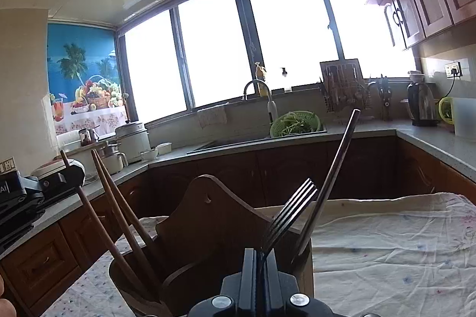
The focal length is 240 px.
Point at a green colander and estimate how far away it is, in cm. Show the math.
Position in the image: (295, 124)
Edge pixels: (270, 126), (320, 119)
Span in the image = sqrt((320 - 270)^2 + (126 - 119)^2) = 50 px
Actual span ≈ 30.7 cm
Distance from the camera = focal length * actual span / span in the image = 240 * 30.7 / 50 = 147.4 cm
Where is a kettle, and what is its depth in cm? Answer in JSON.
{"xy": [421, 104], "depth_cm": 91.2}
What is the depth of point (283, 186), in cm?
122.0
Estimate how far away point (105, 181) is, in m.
0.18
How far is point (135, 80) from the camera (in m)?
1.97
